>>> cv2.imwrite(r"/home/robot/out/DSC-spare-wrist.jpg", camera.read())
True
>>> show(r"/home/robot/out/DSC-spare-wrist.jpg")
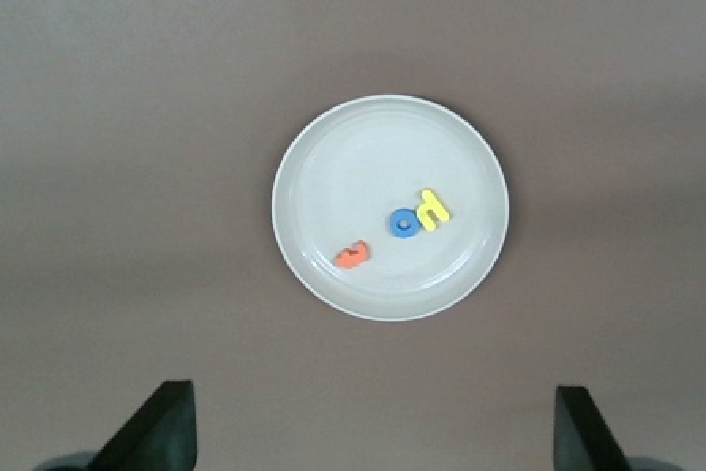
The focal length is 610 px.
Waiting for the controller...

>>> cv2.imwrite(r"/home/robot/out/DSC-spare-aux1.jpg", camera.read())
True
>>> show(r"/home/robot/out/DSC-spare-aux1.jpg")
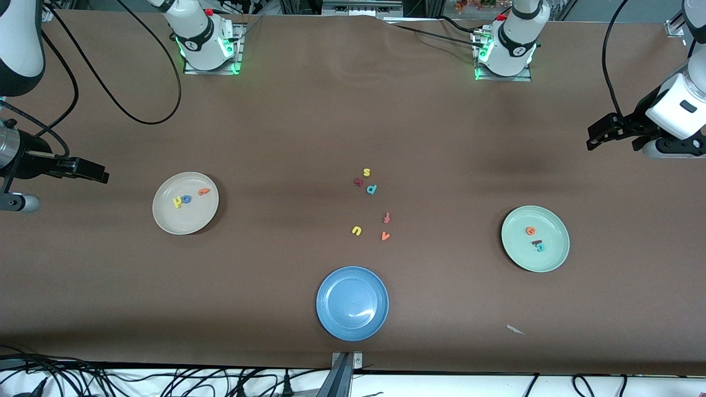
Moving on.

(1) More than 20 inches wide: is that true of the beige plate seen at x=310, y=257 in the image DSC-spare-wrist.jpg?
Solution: Nope
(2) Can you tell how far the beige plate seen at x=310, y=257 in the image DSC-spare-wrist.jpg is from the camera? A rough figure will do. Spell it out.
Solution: Twenty-one inches
